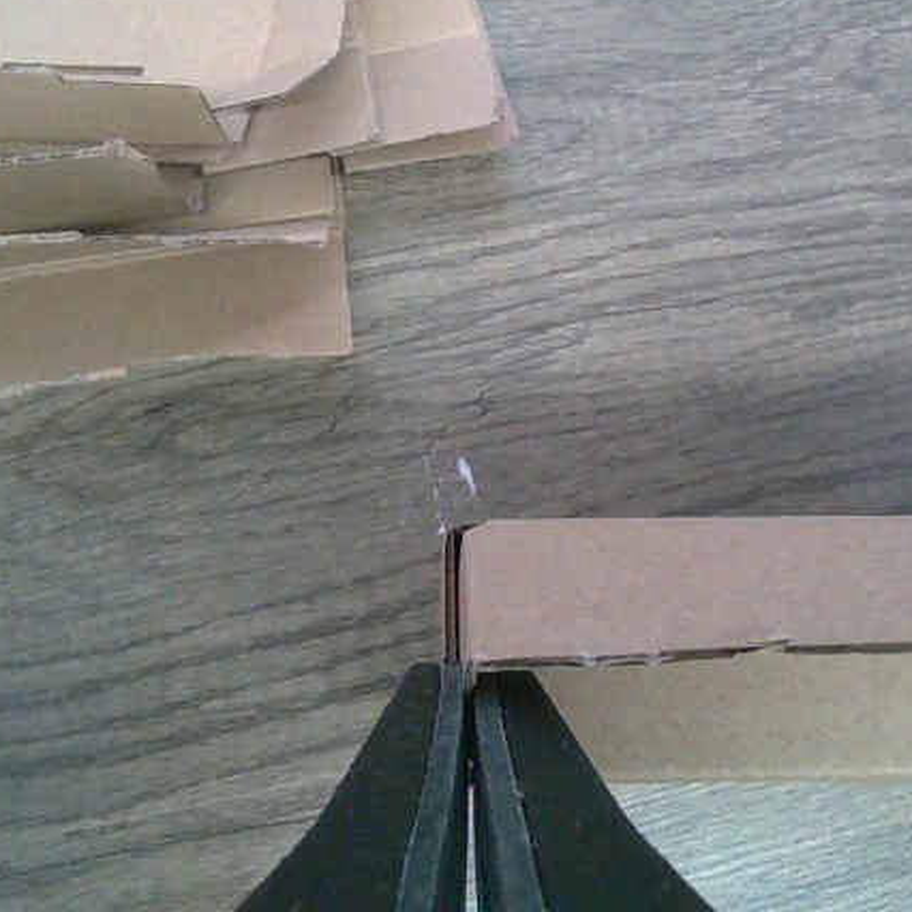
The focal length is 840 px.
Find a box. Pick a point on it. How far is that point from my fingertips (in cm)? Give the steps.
Where the fingertips would meet: at (469, 711), depth ~ 9.5 cm
Box: at (900, 645), depth ~ 8.2 cm
Forward = object depth - fingertip depth = 8.2 - 9.5 = -1.3 cm
Right of the fingertips ~ 4.2 cm
Down from the fingertips ~ -1.1 cm
Total distance = sqrt(forward**2 + right**2 + down**2) = sqrt((-1.3)**2 + 4.2**2 + (-1.1)**2) = 4.5 cm
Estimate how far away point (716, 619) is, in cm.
8.6
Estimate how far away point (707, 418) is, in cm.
25.3
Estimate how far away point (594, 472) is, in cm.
24.7
